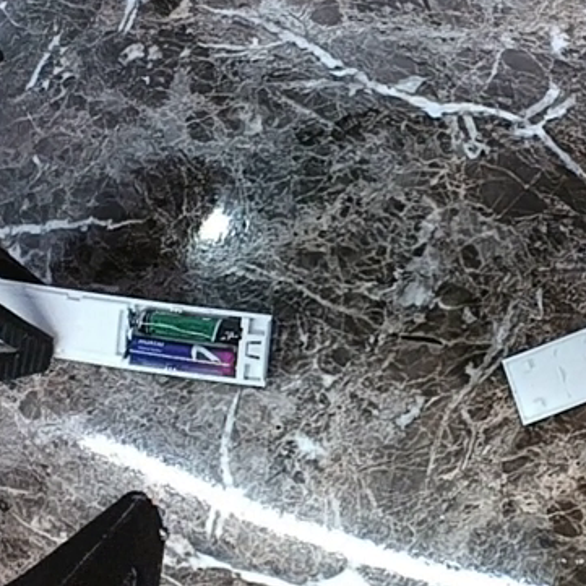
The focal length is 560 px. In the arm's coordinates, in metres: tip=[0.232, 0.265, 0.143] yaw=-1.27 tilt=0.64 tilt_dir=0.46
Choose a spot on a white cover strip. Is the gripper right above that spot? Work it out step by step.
White cover strip: at (557, 377)
Going straight down, the gripper lands at: (418, 431)
Gap right in the image ≈ 0.058 m
Gap up in the image ≈ 0.021 m
Image right, in the arm's axes = (cos(yaw), sin(yaw)) = (cos(-1.27), sin(-1.27)) = (0.296, -0.955)
Image up, in the arm's axes = (-sin(yaw), cos(yaw)) = (0.955, 0.296)
Move = gap right * image right + gap up * image up = 0.058 * (0.296, -0.955) + 0.021 * (0.955, 0.296) = (0.037, -0.049) m
New position = tip + move = (0.232, 0.265) + (0.037, -0.049) = (0.269, 0.216) m
Length of the move = sqrt(0.037^2 + (-0.049)^2) = 0.061 m
Lined up (within 0.02 m)? 0.061 >= 0.02, so no
